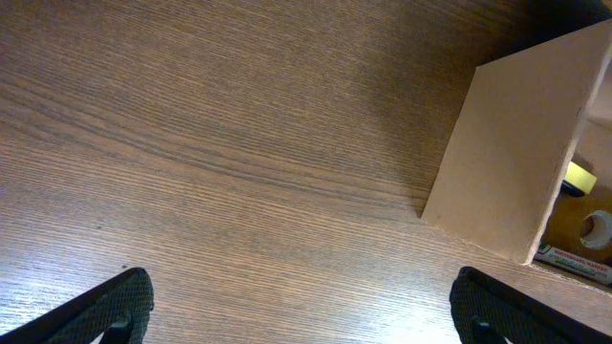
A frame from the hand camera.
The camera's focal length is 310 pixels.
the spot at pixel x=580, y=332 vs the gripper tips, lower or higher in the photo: lower
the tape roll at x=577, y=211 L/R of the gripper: right
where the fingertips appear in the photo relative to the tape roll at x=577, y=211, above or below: below
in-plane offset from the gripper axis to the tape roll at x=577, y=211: right 0.24 meters and down 0.08 meters
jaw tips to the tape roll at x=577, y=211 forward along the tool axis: 0.16 meters
